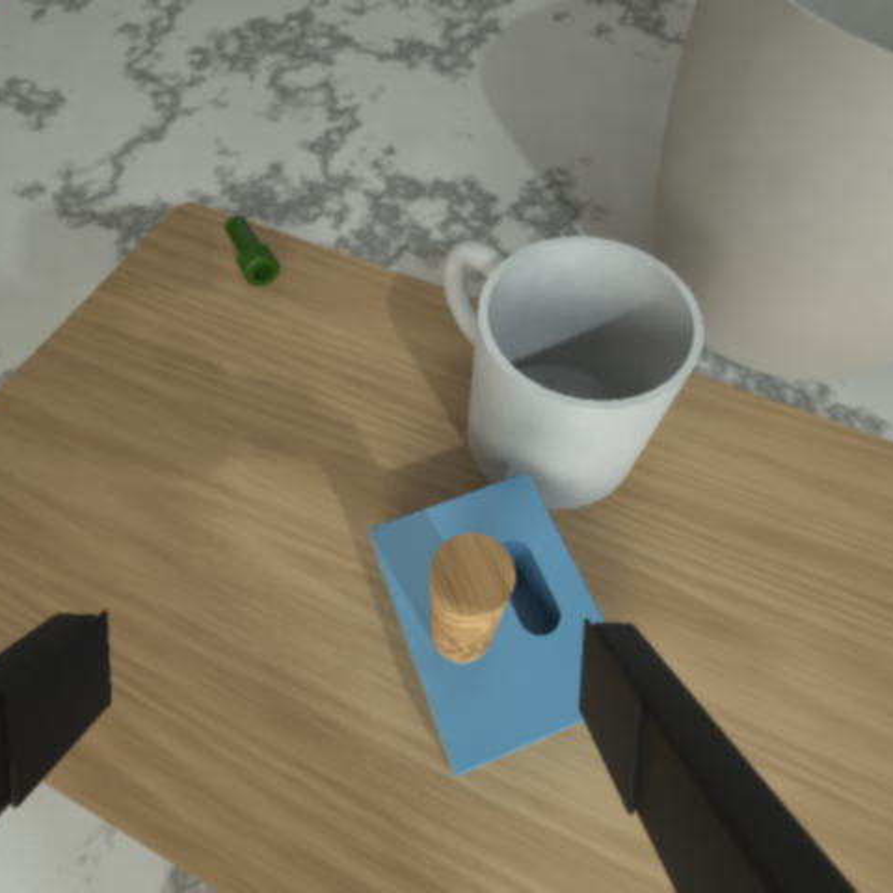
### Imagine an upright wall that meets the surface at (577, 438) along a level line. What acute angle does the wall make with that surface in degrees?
0°

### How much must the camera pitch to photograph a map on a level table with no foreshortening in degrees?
29°

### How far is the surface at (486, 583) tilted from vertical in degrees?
90°

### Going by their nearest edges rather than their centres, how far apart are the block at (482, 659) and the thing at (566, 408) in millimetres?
6 mm

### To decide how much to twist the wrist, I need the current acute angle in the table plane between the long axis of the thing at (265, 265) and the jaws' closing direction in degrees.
61°

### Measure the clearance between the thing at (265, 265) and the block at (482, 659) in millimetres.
160 mm

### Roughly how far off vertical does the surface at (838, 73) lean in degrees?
1°

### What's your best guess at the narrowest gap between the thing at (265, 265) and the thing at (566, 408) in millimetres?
94 mm

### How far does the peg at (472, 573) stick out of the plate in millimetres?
60 mm

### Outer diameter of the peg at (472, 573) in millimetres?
20 mm

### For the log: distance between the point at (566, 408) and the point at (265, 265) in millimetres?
193 mm

